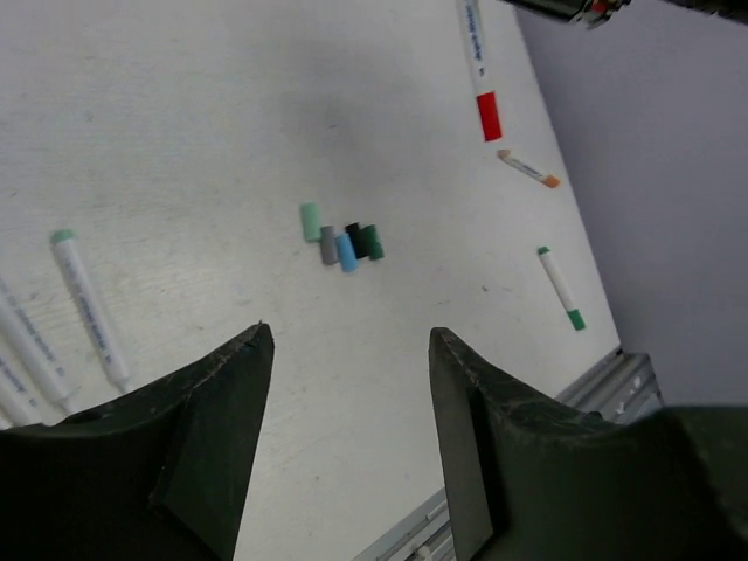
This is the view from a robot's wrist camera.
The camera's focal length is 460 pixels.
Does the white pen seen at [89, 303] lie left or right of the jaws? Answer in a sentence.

Measured against the claw, the white pen seen at [89, 303] lies left.

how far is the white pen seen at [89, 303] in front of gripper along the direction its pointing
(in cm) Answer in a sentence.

The along-axis distance from the fingertips to the white pen seen at [89, 303] works out to 7.5 cm.

